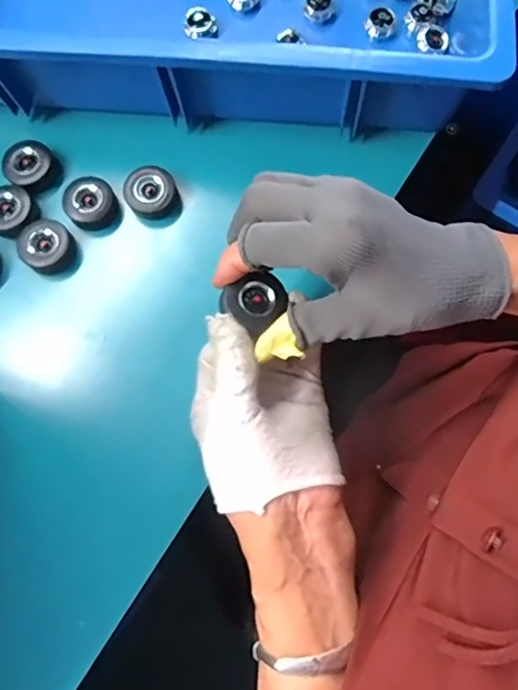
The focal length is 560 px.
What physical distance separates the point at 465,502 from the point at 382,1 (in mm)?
389

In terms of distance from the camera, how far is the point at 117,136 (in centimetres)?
44.6

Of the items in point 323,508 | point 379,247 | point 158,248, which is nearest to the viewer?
point 379,247

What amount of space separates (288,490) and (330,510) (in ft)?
0.106

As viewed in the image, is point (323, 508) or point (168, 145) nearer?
point (323, 508)

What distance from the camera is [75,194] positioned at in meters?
0.408

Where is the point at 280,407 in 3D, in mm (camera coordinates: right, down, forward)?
(14, 36, 344)

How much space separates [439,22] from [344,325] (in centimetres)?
28.6

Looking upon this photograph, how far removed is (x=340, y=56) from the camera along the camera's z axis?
335 mm

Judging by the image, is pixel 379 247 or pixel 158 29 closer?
pixel 379 247

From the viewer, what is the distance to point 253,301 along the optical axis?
0.321 meters

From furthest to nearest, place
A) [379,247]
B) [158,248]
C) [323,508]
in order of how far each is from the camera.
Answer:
[158,248] → [323,508] → [379,247]

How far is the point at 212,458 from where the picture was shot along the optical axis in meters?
0.323

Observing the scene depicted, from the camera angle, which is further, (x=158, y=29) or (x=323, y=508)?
(x=158, y=29)

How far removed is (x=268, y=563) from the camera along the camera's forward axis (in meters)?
0.314

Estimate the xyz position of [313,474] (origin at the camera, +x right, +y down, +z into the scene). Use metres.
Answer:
(0.031, 0.070, 0.313)

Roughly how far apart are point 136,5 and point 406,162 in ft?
0.841

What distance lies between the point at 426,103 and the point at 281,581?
33.8cm

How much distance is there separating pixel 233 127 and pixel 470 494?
0.315m

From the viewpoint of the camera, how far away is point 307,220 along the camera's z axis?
28.9 cm

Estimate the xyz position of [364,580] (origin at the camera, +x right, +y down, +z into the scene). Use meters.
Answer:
(0.065, 0.141, 0.347)

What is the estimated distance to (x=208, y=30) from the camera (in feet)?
1.422

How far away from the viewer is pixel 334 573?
319 mm
